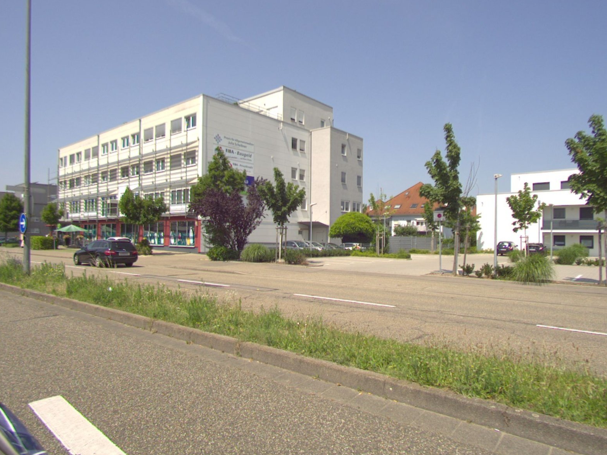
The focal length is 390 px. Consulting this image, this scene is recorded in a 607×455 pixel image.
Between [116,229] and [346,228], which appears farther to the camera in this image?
[116,229]

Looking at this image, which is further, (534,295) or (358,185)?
(358,185)

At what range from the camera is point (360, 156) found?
50353mm

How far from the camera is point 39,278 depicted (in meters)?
11.7

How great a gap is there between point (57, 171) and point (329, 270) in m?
57.2

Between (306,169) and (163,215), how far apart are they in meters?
17.6

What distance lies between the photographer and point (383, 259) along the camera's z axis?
29.2 meters

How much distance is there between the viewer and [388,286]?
13.1 metres

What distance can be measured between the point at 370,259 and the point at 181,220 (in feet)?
61.6

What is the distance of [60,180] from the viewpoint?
58.9 meters

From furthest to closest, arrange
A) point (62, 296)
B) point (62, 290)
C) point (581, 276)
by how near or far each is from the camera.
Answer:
point (581, 276)
point (62, 290)
point (62, 296)

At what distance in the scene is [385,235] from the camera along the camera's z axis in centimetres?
3703

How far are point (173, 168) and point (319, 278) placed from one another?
27508mm

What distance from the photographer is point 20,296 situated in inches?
378

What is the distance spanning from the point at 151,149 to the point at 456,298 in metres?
38.3

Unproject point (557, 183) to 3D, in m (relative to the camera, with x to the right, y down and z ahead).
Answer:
(28.20, -4.75, 42.23)

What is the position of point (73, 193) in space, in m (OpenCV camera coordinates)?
(-32.50, -4.63, 55.55)

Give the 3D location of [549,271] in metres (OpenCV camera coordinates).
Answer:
(8.16, 1.43, 12.61)

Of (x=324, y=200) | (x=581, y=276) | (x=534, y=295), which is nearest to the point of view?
(x=534, y=295)

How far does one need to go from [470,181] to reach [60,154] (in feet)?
204

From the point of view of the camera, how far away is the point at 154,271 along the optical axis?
19.4 metres

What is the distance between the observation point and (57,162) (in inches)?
2334
